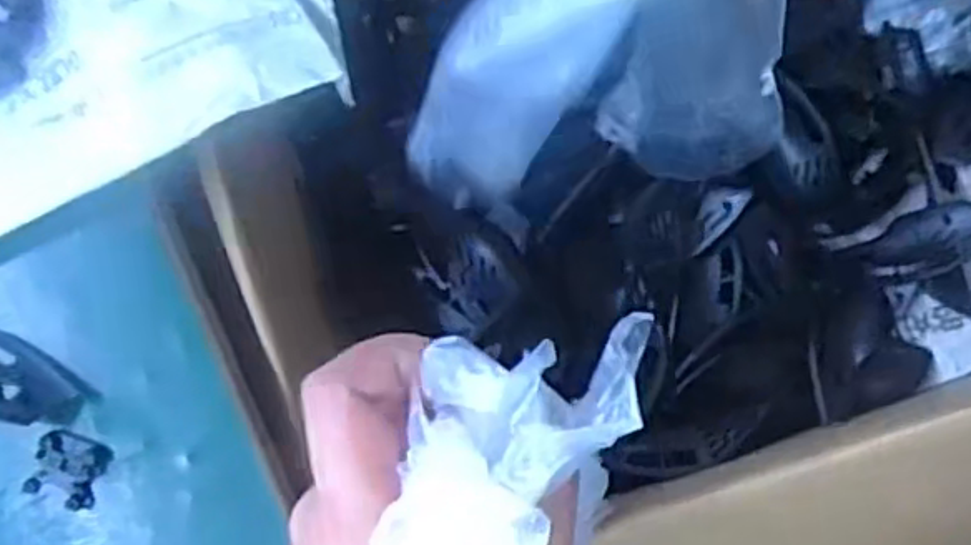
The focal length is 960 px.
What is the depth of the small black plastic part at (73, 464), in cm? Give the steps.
Opposite edges: (36, 442), (109, 470)
True span ~ 2.8 cm
Span in pixels = sqrt((109 - 36)**2 + (470 - 442)**2) = 78 px
Distance = focal length * true span / span in pixels = 960 * 2.8 / 78 = 34.5 cm
